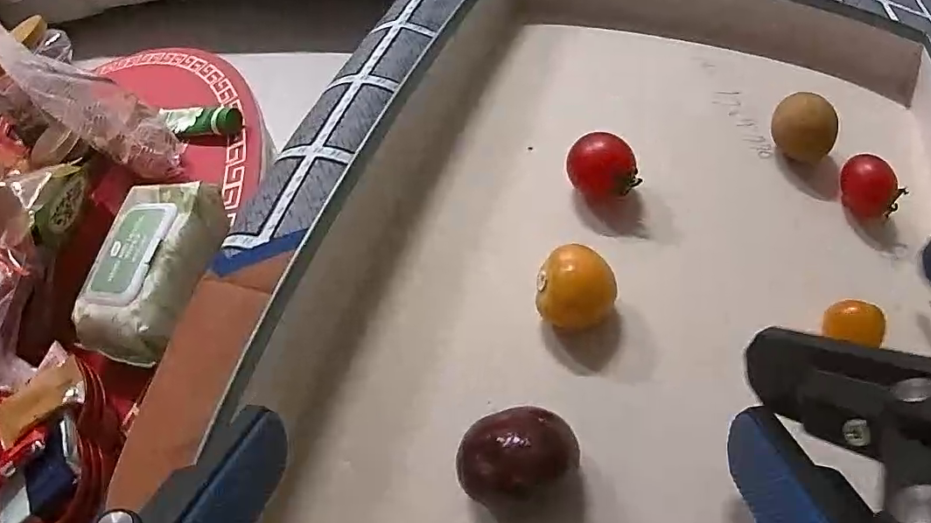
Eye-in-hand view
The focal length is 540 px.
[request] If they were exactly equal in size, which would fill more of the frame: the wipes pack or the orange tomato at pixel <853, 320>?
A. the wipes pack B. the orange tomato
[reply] B.
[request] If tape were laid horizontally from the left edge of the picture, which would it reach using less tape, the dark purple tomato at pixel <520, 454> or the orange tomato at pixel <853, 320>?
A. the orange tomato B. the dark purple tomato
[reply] B.
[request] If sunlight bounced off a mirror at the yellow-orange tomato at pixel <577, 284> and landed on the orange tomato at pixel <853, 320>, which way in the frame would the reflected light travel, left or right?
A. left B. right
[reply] B.
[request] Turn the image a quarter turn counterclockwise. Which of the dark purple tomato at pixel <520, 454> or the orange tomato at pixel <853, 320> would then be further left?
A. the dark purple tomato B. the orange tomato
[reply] B.
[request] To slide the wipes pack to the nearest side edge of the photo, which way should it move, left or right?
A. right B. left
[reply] B.
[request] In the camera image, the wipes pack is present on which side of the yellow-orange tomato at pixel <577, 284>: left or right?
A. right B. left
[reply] B.
